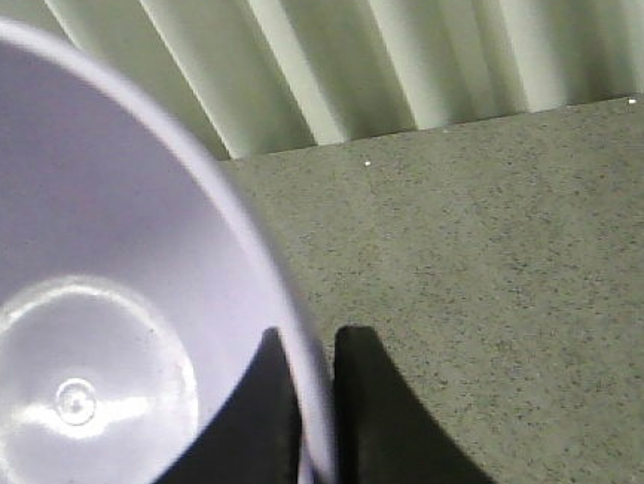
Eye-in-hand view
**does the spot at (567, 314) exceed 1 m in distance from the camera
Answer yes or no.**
No

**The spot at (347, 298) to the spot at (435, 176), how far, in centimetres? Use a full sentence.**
The Euclidean distance from the spot at (347, 298) to the spot at (435, 176) measures 18.1 cm.

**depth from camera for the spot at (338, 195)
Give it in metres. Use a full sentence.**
Relative to the camera, the spot at (338, 195) sits at a depth of 0.830 m.

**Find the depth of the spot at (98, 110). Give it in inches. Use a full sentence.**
The range from the camera to the spot at (98, 110) is 5.5 in.

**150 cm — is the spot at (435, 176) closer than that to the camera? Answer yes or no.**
Yes

